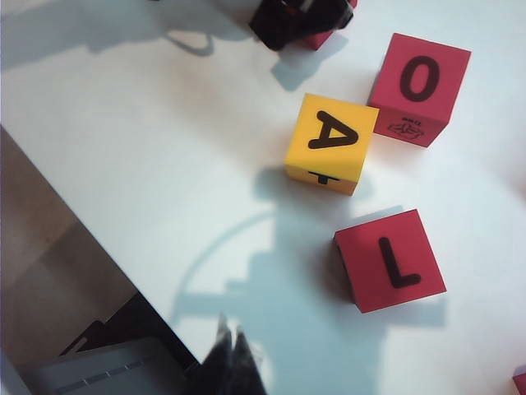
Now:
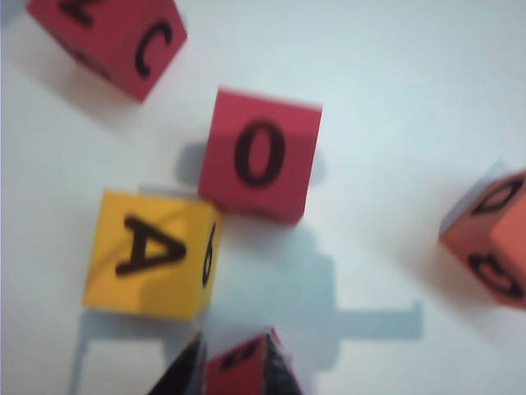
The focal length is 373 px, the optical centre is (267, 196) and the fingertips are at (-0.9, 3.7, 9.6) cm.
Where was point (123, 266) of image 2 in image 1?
[314, 140]
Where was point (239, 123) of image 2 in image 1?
[407, 57]
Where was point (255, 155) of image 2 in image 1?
[415, 80]
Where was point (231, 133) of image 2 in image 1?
[400, 63]
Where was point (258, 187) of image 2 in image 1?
[415, 101]
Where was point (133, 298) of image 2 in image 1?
[318, 162]
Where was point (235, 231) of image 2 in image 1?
[378, 148]
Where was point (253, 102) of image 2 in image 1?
[420, 43]
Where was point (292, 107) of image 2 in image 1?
[448, 48]
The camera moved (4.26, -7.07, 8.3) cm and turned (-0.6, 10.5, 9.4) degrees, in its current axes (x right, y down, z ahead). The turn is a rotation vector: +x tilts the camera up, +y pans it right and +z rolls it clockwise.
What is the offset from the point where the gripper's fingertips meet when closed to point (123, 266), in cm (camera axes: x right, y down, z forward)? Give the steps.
Same point in image 1: (314, 140)
Lens distortion: small
Corrected for the turn = (314, 140) rotated by (0.6, -10.5, -9.4) degrees = (236, 135)
Shift in y = 135 - 266 = -131 px
Pixels from centre = 135 - 196 = -61 px
Depth = (focal length * move down - pixels from centre * move ahead) / shift = (373 * (-7.07) - (-61) * 8.3) / (-131) = (-2637.11 - (-506.3)) / (-131) = -2130.81 / (-131) = 16.3 cm
Right of the camera = (x - centre x) * depth / focal length = (123 - 267) * 16.3 / 373 = -6.3 cm
Down from the camera = (y - centre y) * depth / focal length = (266 - 196) * 16.3 / 373 = 3.1 cm
From the fingertips = (right, down, depth) - fingertips = (-6.3, 3.1, 16.3) - (-0.9, 3.7, 9.6) = (-5.4, -0.6, 6.7) cm
Between the fingers? no
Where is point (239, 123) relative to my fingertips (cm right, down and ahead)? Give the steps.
Same point in image 1: (407, 57)
Lens distortion: small
Corrected for the turn = (407, 57) rotated by (0.6, -10.5, -9.4) degrees = (311, 44)
Shift in y = 44 - 123 = -79 px
Pixels from centre = 44 - 196 = -152 px
Depth = (focal length * move down - pixels from centre * move ahead) / shift = (373 * (-7.07) - (-152) * 8.3) / (-79) = (-2637.11 - (-1261.6)) / (-79) = -1375.51 / (-79) = 17.4 cm
Right of the camera = (x - centre x) * depth / focal length = (239 - 267) * 17.4 / 373 = -1.3 cm
Down from the camera = (y - centre y) * depth / focal length = (123 - 196) * 17.4 / 373 = -3.4 cm
From the fingertips = (right, down, depth) - fingertips = (-1.3, -3.4, 17.4) - (-0.9, 3.7, 9.6) = (-0.4, -7.1, 7.8) cm
Between the fingers? no
